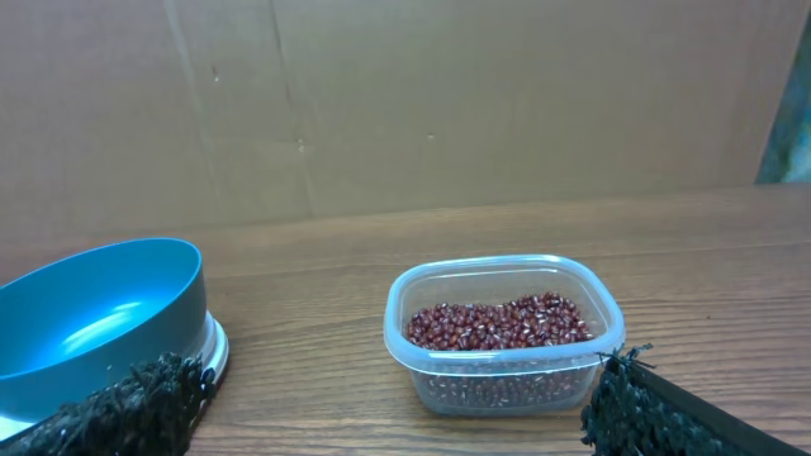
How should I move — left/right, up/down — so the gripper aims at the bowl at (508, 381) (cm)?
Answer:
Right: 6.6 cm / down: 12.6 cm.
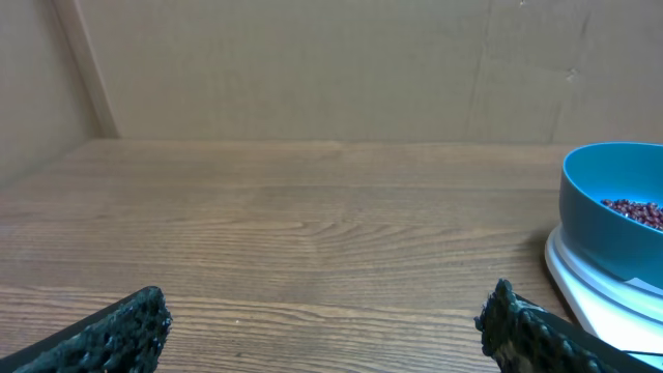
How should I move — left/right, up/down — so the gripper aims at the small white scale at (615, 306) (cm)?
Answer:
Right: 22.0 cm / down: 12.4 cm.
